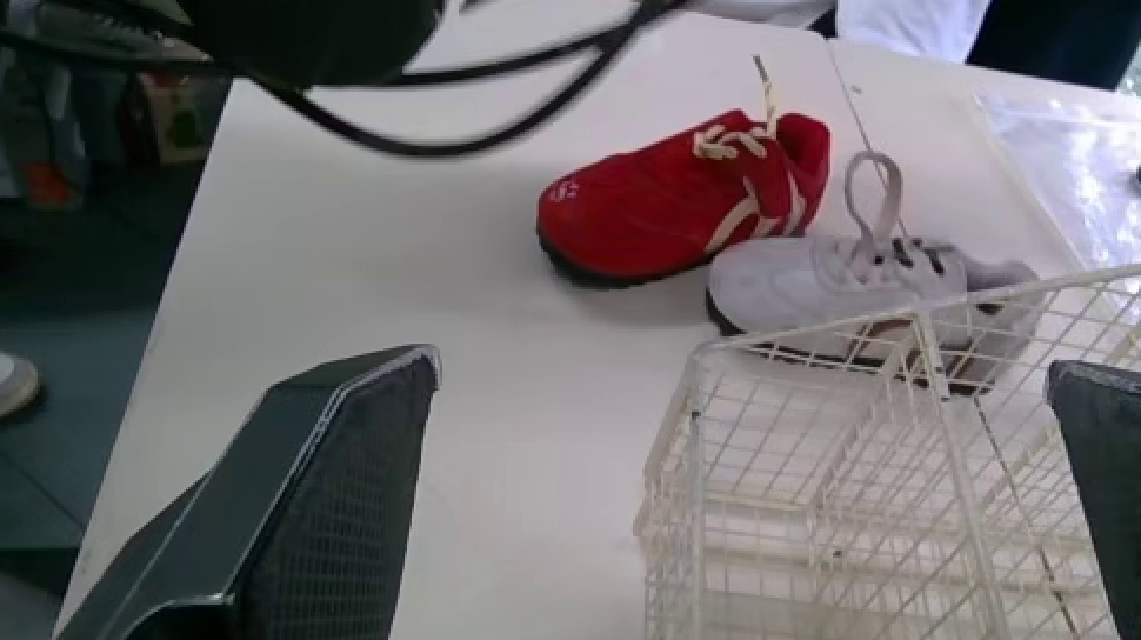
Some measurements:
To place the red shoe at the basket at pixel (881,617), the robot would have to move it horizontally to the right in the image.
Sliding the basket at pixel (881,617) over to the red shoe would move it in the image in this vertical direction: up.
